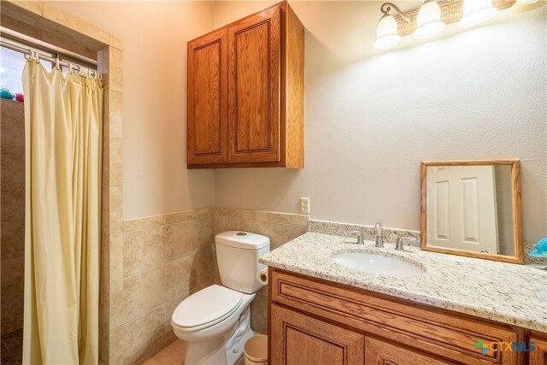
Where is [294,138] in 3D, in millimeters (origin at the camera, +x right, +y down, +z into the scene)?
(136, -283, 1449)

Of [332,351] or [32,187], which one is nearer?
[332,351]

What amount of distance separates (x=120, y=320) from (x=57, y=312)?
33cm

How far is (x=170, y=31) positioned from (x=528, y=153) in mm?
2257

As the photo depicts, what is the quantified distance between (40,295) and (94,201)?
0.52m

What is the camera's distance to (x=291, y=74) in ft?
4.55

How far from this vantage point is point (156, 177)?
5.27 ft

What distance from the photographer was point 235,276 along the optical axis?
5.25 feet

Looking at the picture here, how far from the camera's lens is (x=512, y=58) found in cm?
104

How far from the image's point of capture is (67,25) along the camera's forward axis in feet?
3.85

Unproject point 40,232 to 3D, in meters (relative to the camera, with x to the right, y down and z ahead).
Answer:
(-1.20, 0.26, 1.15)

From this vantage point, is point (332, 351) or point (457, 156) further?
point (457, 156)

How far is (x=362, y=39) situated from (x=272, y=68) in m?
0.59

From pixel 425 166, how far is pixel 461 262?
494mm

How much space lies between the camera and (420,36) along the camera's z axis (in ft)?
3.80

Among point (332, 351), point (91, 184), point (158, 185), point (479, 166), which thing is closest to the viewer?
point (332, 351)

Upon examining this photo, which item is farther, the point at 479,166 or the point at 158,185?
the point at 158,185

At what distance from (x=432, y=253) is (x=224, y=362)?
4.64ft

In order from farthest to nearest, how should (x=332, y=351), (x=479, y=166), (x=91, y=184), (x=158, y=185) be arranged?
(x=158, y=185)
(x=91, y=184)
(x=479, y=166)
(x=332, y=351)

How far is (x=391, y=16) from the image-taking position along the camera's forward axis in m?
1.20

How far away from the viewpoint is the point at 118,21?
4.55 feet

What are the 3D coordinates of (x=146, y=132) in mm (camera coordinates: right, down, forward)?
(-874, -347, 1539)

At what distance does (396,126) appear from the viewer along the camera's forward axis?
1291 millimetres
